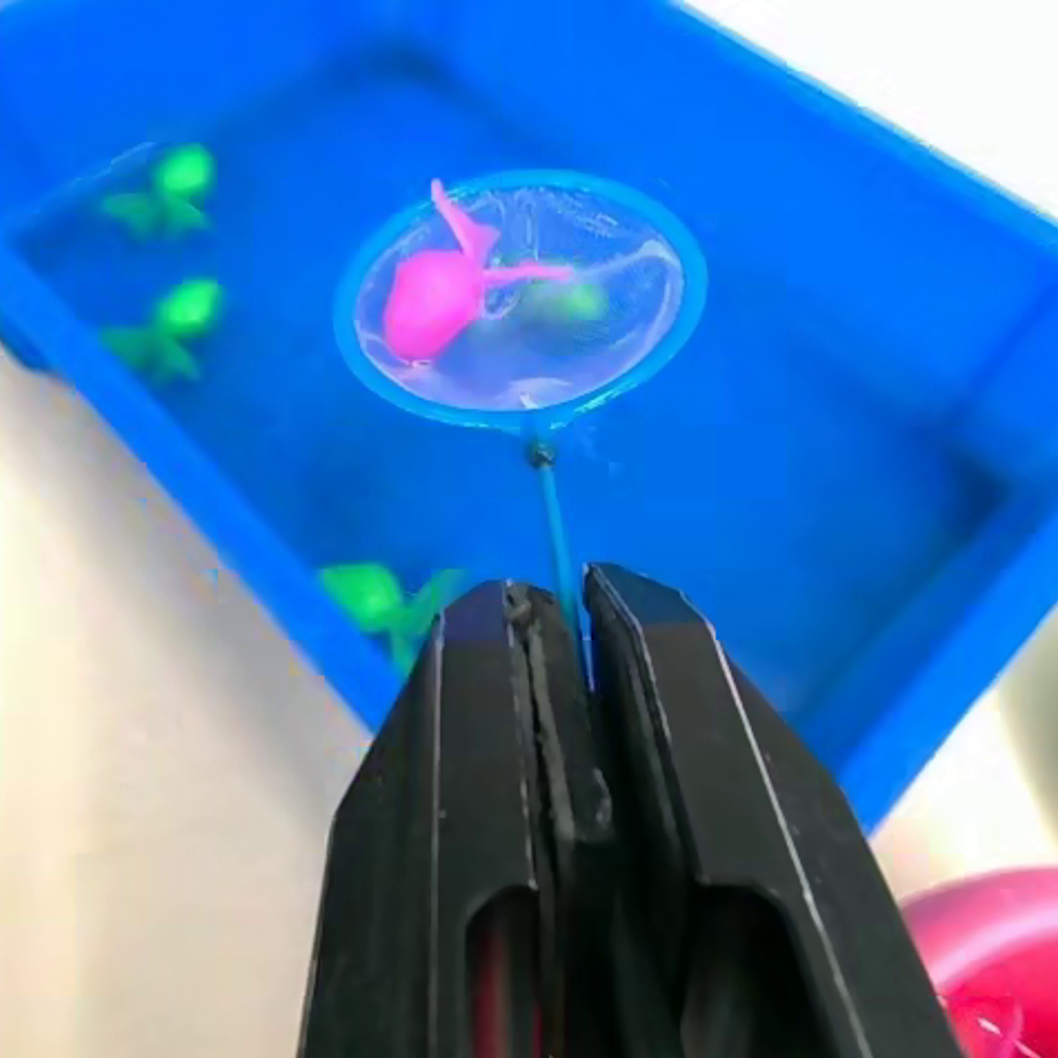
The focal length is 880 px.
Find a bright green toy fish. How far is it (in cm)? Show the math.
Position in the image: (183, 178)
Opposite edges: (131, 230), (214, 173)
Apparent span = √((214 − 131)² + (230 − 173)²) = 101 px
True span ≈ 3.4 cm
Depth = focal length × true span / apparent span = 880 × 3.4 / 101 = 29.6 cm
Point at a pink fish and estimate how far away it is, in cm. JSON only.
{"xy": [441, 287], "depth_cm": 18.8}
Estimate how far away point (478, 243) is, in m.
0.191
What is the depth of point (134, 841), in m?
0.221
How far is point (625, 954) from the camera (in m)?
0.062
